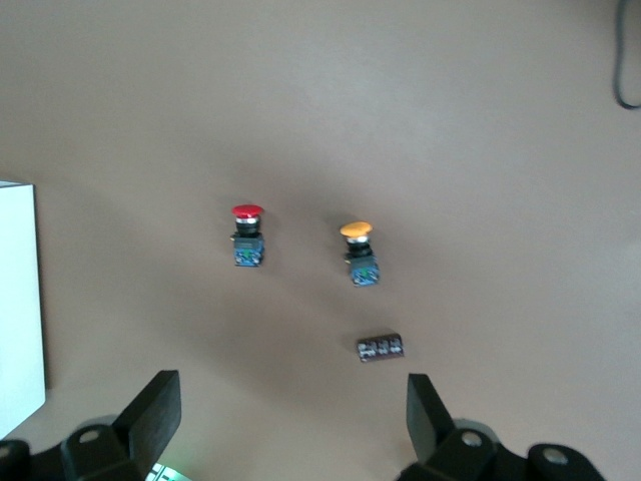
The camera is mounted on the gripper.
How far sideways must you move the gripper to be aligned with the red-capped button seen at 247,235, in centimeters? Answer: From here, 8.4 cm to the left.
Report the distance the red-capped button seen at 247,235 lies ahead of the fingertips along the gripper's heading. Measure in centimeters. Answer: Estimated 34.7 cm.
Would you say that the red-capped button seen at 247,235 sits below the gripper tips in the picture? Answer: No.
